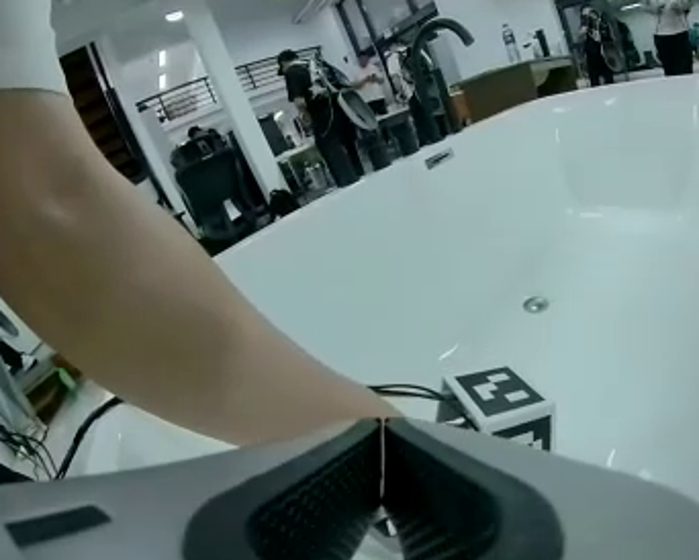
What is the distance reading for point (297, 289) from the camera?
0.572 m

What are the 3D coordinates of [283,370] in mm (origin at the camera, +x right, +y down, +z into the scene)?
(-38, 51, 172)

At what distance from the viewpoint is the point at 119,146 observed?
3.002 metres

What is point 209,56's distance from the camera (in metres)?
2.364

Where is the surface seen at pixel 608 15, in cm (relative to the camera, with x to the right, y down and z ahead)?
(384.9, -408.6, 279.5)

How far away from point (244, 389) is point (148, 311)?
0.062 m

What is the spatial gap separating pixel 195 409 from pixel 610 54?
577.7 centimetres

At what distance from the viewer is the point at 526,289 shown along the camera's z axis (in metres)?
0.781

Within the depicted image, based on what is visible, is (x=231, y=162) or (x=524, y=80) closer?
(x=524, y=80)

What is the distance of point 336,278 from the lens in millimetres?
609

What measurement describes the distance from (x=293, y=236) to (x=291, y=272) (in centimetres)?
6.7

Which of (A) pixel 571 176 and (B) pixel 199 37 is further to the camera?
(B) pixel 199 37

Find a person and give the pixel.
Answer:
[665, 3]

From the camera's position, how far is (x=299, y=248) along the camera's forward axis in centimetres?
57.3

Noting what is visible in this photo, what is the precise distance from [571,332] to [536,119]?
75.5 centimetres

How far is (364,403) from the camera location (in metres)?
0.189

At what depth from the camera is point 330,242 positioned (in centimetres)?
59.9

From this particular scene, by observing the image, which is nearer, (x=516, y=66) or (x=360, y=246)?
(x=360, y=246)
